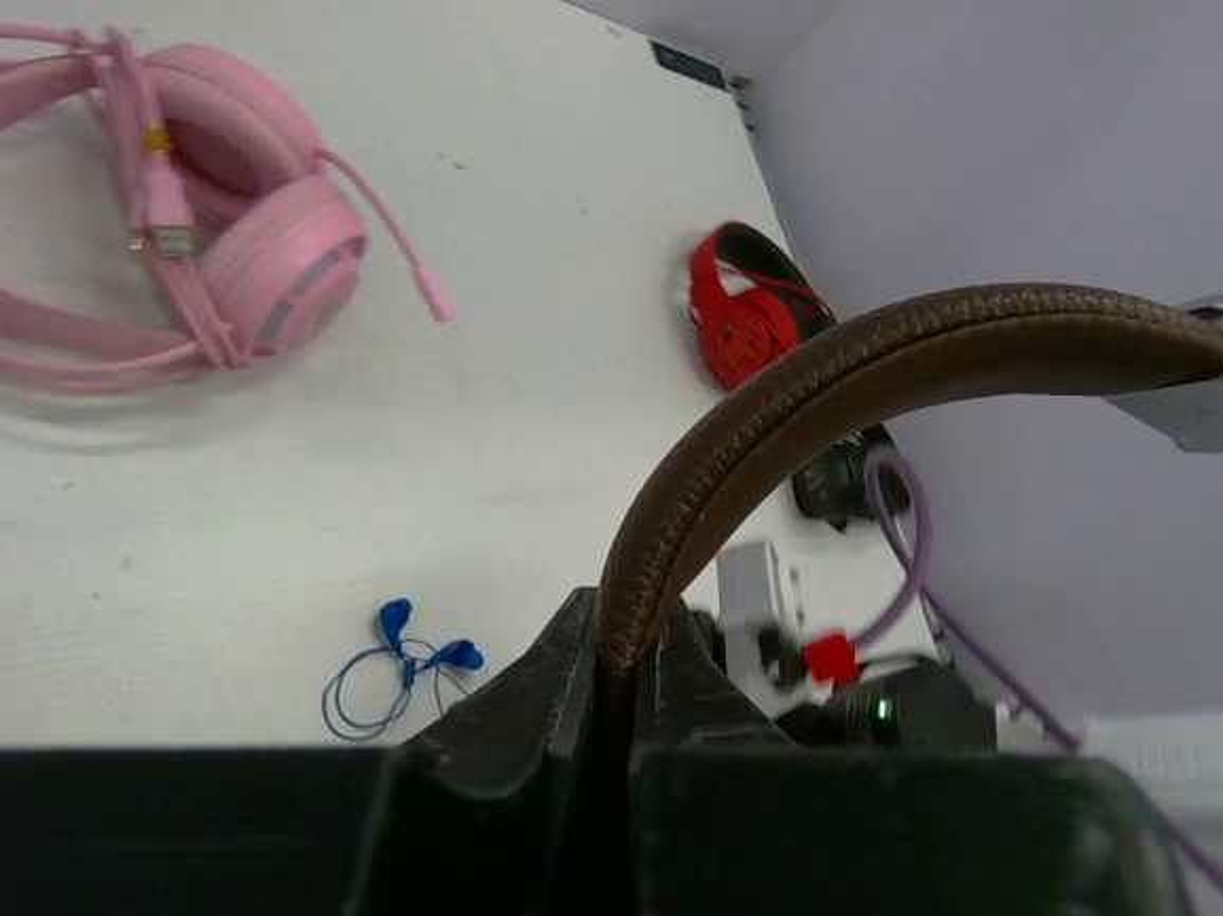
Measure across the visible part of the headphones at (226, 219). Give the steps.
Physical span ≈ 15.4 cm
Opposite edges: (226, 53), (226, 369)
Span in pixels = 369 - 53 = 316 px
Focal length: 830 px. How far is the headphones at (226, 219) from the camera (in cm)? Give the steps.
Depth = focal length · physical span / span in pixels = 830 · 15.4 / 316 = 40.4 cm
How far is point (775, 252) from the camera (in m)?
0.793
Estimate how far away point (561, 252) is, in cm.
65.6
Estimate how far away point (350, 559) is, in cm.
46.6
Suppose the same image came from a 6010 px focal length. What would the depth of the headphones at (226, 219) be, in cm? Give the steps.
Depth = focal length · physical span / span in pixels = 6010 · 15.4 / 316 = 292.9 cm
